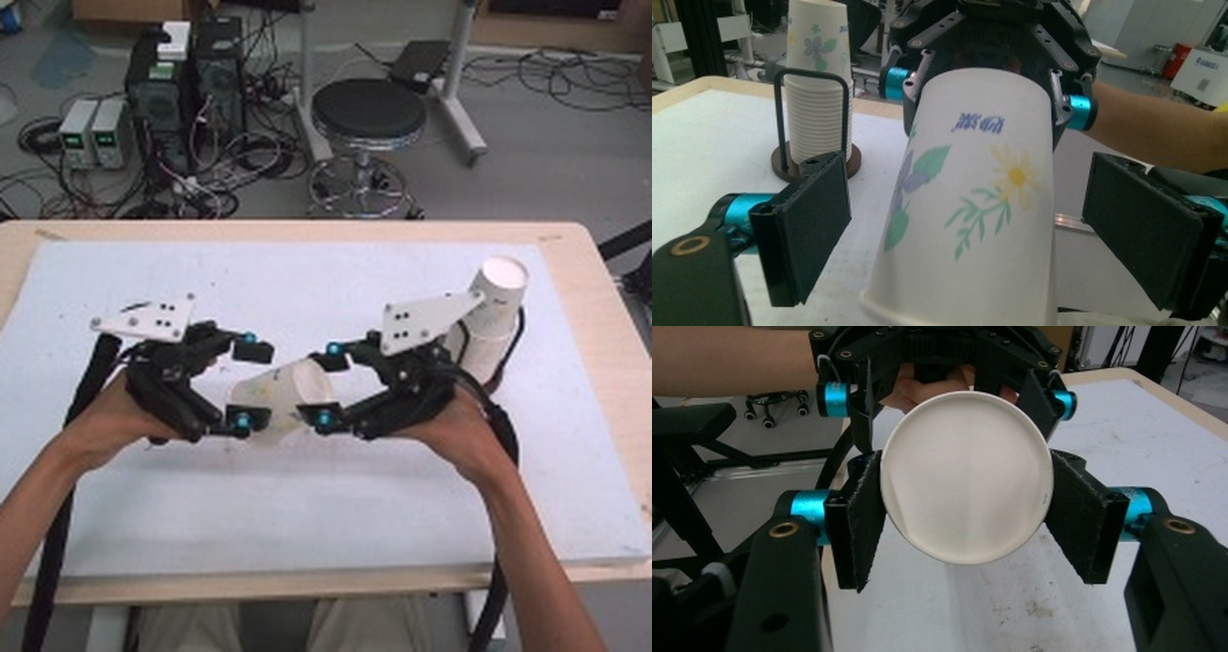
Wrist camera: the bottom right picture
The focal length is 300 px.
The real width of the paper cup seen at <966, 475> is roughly 2.2 in.
